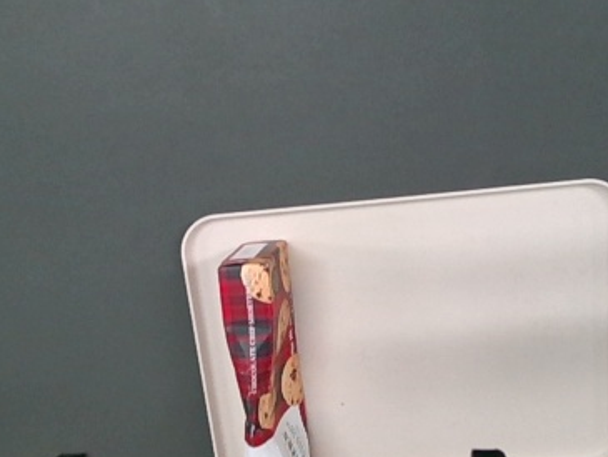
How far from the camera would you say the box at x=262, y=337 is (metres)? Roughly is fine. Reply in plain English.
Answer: It's about 0.49 metres away.
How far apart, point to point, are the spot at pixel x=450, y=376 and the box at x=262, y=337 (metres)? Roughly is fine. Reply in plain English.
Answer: It comes to 0.19 metres.
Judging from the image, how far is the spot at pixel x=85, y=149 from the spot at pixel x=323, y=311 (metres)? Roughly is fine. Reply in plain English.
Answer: 0.25 metres or so.
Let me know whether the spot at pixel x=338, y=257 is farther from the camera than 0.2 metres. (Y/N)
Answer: Y
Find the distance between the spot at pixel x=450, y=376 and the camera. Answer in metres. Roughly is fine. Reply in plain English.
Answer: It's about 0.57 metres away.
